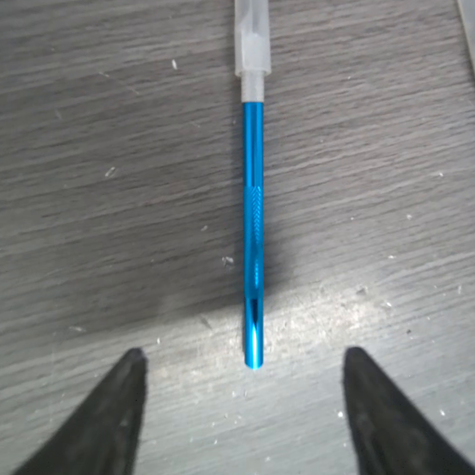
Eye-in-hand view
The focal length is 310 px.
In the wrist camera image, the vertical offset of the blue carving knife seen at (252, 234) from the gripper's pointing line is 1.0 inches up.
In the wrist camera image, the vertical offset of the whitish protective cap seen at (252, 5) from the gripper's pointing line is 3.7 inches up.
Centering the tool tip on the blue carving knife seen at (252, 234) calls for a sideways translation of 0.2 inches right.
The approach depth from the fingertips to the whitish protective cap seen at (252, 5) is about 2.3 inches.
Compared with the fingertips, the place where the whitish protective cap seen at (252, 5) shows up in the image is higher.
